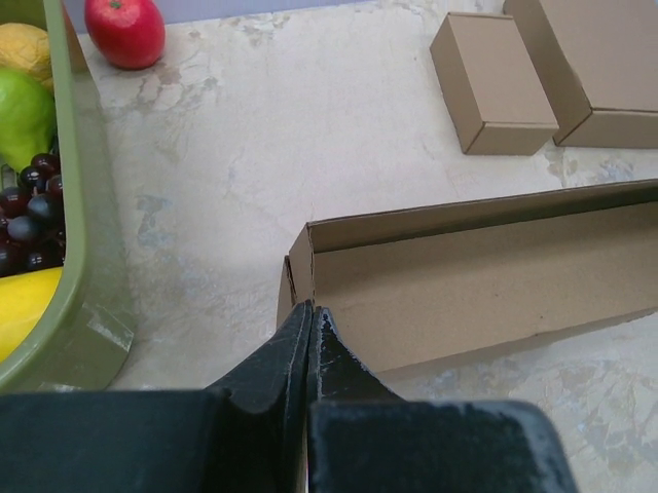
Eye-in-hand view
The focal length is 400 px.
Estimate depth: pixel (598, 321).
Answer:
~21.1 cm
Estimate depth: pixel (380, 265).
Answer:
~19.4 cm
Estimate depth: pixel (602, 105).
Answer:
~44.3 cm
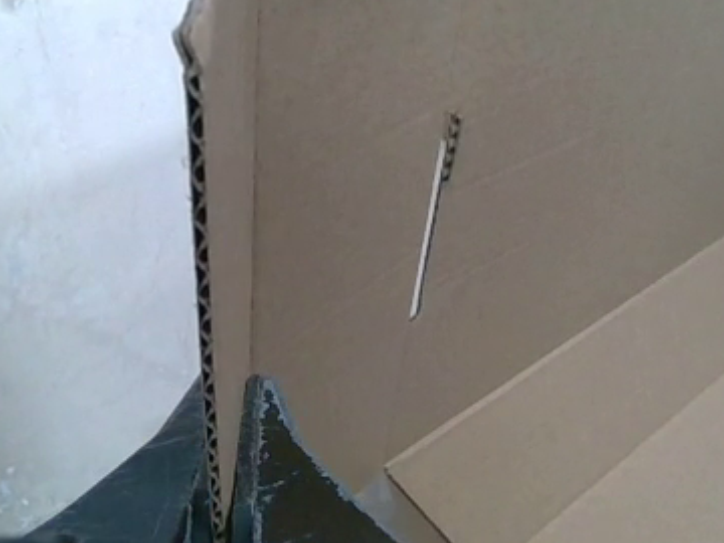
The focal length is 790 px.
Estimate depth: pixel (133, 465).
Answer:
~9.6 cm
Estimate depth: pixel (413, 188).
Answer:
~18.0 cm
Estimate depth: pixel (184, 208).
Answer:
~42.9 cm
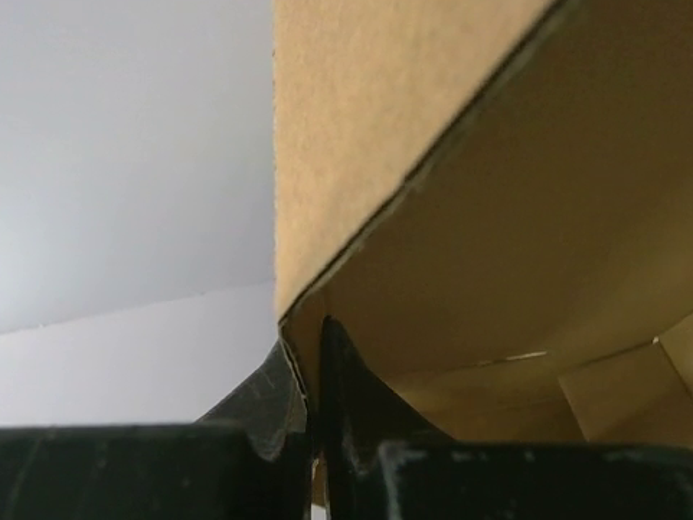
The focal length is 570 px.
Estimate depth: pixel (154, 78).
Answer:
~60.0 cm
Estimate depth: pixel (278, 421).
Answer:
~8.1 cm
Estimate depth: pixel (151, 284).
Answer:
~96.3 cm
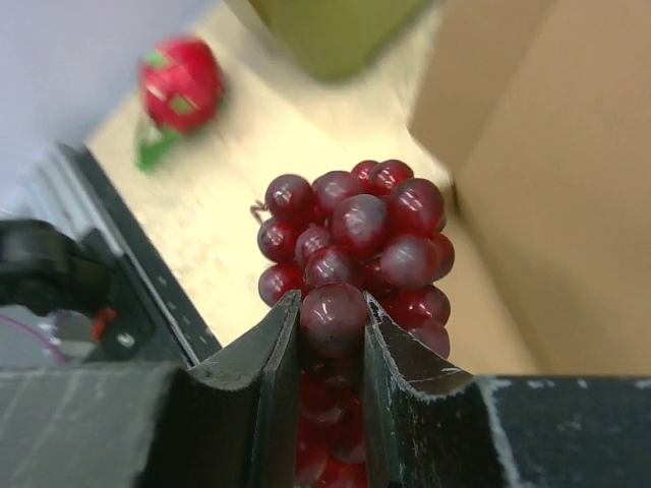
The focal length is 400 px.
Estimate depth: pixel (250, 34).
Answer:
~56.6 cm
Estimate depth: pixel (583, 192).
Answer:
~20.3 cm
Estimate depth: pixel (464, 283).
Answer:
~36.2 cm
